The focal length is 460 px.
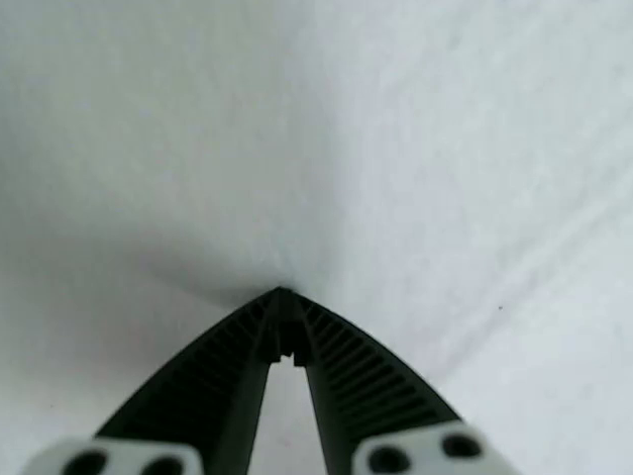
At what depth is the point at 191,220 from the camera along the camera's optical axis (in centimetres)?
13.2

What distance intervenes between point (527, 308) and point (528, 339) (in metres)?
0.013

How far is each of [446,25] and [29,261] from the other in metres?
0.134

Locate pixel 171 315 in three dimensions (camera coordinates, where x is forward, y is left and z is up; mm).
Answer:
(147, 47, -25)

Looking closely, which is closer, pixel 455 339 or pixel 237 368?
pixel 237 368

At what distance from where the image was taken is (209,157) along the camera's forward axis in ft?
0.409

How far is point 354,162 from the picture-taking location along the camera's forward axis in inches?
5.07

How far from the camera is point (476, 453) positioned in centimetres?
7.7

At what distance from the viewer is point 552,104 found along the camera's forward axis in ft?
0.418

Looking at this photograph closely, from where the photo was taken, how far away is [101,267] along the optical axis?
0.455 feet

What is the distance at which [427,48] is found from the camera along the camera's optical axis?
0.118 m

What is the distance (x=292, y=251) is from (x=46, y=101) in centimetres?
7.6

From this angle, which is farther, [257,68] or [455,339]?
[455,339]

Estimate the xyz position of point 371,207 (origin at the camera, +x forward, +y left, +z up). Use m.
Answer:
(0.135, -0.016, 0.009)

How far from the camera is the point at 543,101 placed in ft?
0.417

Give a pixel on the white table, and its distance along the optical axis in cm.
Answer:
[399,148], 12.8 cm

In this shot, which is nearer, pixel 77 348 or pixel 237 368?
pixel 237 368

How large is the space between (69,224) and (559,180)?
143 mm
